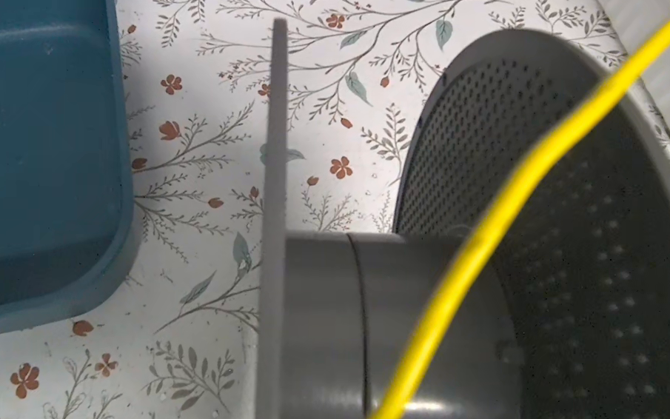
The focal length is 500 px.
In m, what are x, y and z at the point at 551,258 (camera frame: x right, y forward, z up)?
(0.046, 0.118, -0.010)

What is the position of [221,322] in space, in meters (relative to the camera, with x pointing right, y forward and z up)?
(-0.071, 0.301, -0.064)

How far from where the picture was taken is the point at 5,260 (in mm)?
288

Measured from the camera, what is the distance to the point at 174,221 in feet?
1.052

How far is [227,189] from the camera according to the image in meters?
0.337

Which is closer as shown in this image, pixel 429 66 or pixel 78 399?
pixel 78 399

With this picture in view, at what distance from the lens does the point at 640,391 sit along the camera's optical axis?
94 millimetres

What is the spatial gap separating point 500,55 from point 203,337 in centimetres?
22.7

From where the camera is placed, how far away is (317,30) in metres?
0.409

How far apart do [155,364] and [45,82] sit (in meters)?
0.213

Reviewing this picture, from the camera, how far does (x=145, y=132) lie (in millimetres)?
344

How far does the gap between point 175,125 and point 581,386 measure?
307 mm

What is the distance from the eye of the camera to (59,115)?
33.3 centimetres

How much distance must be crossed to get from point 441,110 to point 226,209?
0.193 metres

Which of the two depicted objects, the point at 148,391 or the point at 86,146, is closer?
the point at 148,391

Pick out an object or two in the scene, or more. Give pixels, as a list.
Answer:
- yellow cable (477, 240)

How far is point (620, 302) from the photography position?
99 millimetres
